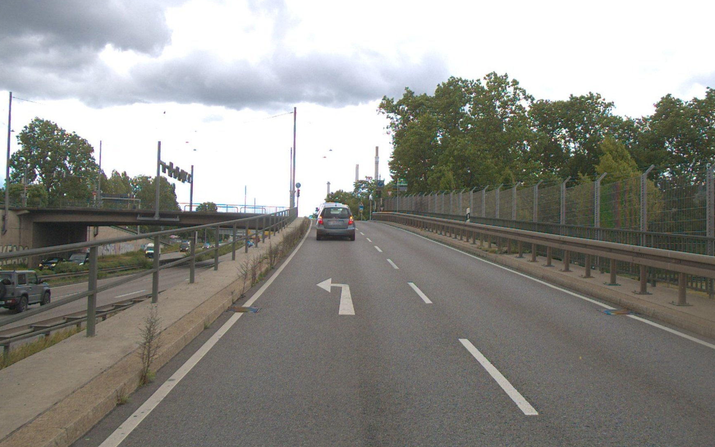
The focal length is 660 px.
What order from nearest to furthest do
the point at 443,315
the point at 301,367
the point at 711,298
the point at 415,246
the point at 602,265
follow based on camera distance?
the point at 301,367 → the point at 443,315 → the point at 711,298 → the point at 602,265 → the point at 415,246

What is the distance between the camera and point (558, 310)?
10.7m

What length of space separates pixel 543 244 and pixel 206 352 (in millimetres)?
11823

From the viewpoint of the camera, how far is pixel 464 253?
23.2m

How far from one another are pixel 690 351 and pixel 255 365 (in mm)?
5010

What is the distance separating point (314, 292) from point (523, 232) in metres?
8.69

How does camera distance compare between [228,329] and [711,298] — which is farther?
[711,298]

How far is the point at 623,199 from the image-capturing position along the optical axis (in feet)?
59.5

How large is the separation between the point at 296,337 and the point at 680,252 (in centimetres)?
630

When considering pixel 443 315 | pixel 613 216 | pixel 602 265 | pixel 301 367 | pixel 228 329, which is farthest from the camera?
pixel 613 216

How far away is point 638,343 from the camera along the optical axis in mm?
8085

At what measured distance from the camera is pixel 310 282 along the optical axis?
14203 millimetres

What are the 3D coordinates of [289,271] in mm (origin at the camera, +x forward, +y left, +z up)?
(16658, 1699, -1139)

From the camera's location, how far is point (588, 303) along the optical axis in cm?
1150

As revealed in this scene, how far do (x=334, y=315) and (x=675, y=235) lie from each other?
258 inches

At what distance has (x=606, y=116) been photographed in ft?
257

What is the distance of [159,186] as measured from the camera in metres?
77.9

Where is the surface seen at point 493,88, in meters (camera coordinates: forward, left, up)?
(59.22, -12.21, 11.56)

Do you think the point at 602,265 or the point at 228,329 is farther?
the point at 602,265

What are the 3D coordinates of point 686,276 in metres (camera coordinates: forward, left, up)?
(10.39, -5.19, -0.79)

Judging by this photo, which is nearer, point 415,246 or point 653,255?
point 653,255

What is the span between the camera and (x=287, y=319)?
31.4 feet

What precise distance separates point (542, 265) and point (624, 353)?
9.88m
